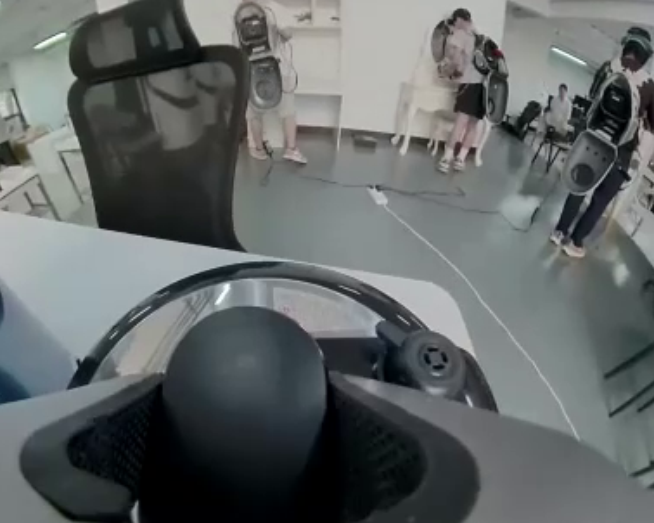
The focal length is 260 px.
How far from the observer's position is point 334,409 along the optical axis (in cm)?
10.3

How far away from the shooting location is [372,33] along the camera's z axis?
2312 millimetres

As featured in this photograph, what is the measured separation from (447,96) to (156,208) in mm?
3144

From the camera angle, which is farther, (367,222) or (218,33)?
(218,33)

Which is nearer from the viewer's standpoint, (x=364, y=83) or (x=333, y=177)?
(x=333, y=177)

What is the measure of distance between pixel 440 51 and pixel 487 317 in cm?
279.1

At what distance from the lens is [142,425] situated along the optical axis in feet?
0.242

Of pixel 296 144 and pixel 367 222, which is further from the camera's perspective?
pixel 296 144

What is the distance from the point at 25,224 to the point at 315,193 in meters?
1.888

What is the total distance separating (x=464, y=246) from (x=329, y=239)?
90.4cm

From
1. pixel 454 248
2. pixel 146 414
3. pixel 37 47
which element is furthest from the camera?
pixel 37 47

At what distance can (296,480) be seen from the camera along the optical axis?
85mm

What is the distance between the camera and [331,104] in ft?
9.158

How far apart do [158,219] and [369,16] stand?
3.070 meters

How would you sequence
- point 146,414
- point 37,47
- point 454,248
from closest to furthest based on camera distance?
point 146,414 → point 454,248 → point 37,47

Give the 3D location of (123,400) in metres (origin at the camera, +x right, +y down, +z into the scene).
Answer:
(-0.064, 0.049, 0.064)

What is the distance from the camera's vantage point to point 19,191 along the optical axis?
0.989 m

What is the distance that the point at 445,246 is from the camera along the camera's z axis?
172.8cm

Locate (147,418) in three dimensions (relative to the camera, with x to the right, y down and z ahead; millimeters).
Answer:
(-65, 63, 77)

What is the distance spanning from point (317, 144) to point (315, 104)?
1.610 ft

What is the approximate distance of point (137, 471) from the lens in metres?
0.069

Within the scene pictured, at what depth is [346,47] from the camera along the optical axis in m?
2.394

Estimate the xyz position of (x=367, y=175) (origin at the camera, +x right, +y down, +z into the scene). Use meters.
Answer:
(0.386, -0.762, 2.360)
